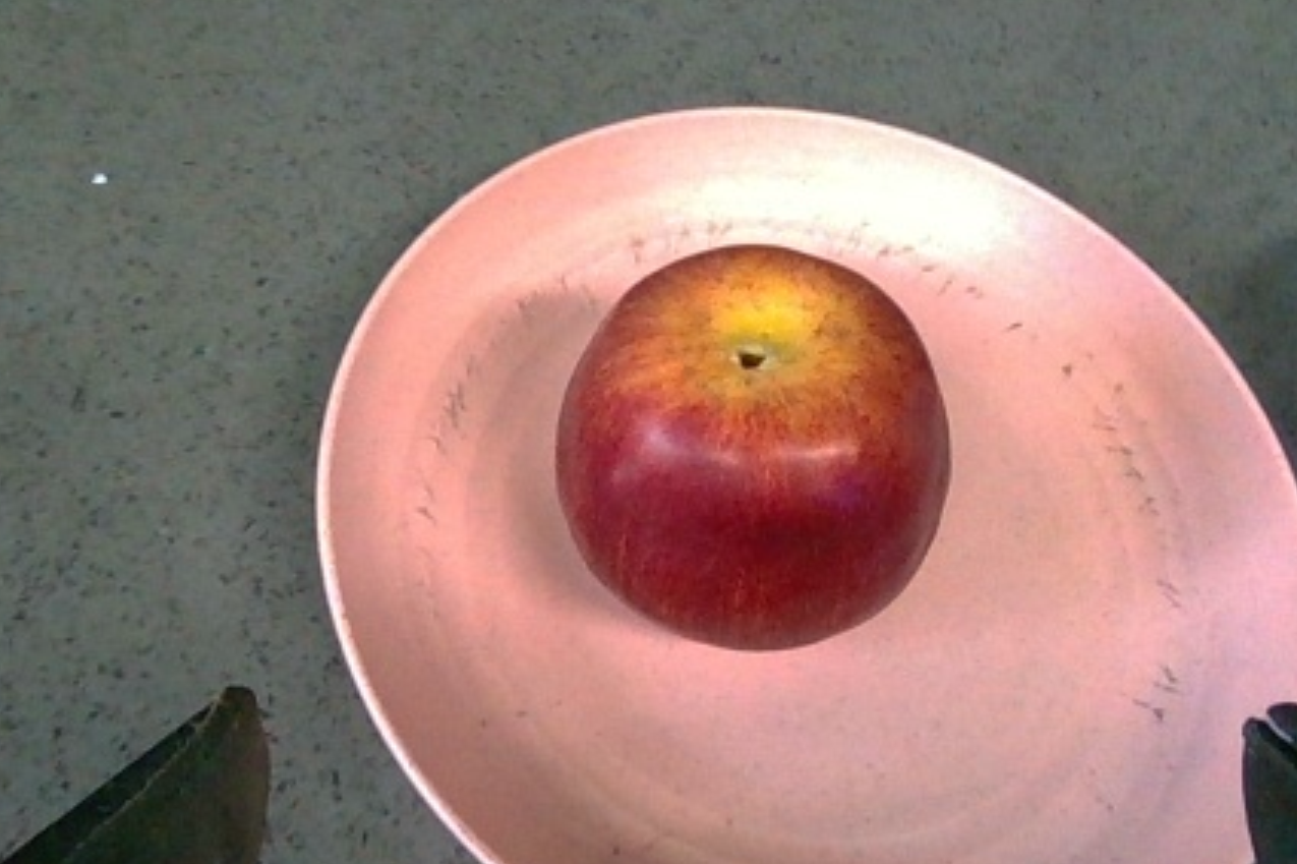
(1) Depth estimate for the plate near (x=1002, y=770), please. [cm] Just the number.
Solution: 25.9
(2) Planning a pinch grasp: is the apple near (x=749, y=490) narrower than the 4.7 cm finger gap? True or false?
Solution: false
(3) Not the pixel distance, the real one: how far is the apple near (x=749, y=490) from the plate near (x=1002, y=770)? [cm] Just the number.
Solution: 9.5
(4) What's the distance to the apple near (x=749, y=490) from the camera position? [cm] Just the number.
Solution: 21.4
